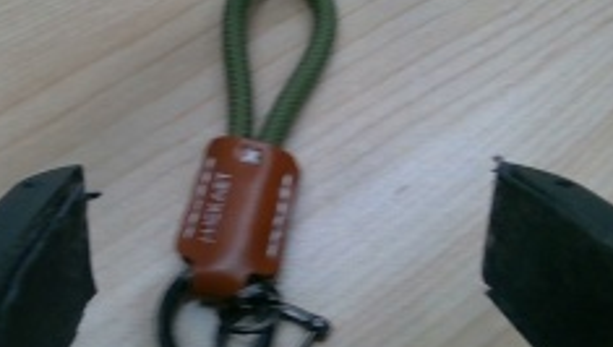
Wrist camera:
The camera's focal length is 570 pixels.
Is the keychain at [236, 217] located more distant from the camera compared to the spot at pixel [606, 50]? no
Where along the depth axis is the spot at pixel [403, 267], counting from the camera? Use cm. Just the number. 14.5
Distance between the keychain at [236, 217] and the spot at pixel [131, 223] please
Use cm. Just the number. 3.0
